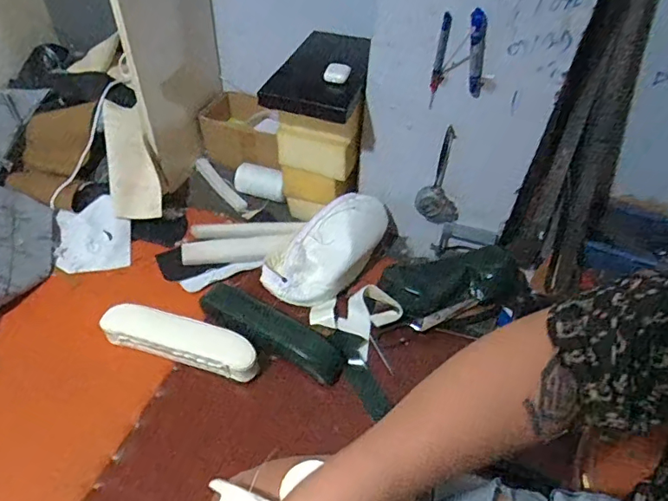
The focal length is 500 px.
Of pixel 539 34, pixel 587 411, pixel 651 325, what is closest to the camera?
pixel 651 325

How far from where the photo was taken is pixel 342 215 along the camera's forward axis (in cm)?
102.6

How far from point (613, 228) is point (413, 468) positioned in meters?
1.093

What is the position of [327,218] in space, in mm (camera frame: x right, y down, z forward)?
(-13, -65, 1028)

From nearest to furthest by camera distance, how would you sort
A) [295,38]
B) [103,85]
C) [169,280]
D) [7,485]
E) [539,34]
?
1. [7,485]
2. [539,34]
3. [169,280]
4. [103,85]
5. [295,38]

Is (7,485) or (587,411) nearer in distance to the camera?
(587,411)

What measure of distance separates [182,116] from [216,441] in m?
0.754

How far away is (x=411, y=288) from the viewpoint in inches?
37.53

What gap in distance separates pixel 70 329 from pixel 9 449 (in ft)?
0.729

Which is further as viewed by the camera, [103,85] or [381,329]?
[103,85]

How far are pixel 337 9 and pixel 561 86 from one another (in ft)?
1.783

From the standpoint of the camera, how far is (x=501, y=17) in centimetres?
81.8

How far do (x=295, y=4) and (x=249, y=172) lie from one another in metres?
0.415

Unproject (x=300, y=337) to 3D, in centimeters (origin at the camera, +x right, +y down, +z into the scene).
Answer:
(-6.1, 15.5, 88.5)

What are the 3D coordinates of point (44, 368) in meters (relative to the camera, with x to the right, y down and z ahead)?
(-0.514, 0.210, 0.872)

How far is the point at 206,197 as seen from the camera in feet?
3.822

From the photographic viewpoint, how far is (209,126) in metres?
1.204

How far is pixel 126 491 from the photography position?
0.729 metres

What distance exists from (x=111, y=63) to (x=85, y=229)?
0.394 meters

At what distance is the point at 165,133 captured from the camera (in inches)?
45.69

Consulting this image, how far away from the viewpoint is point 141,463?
2.474 ft

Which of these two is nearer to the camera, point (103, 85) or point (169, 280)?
point (169, 280)

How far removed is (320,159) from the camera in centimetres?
100.0
